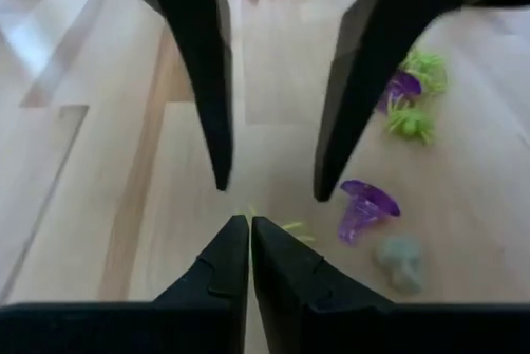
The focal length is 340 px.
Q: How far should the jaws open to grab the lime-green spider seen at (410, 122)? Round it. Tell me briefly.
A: Something like 1 inch.
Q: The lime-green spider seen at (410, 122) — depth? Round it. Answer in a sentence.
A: I'd say 6 inches.
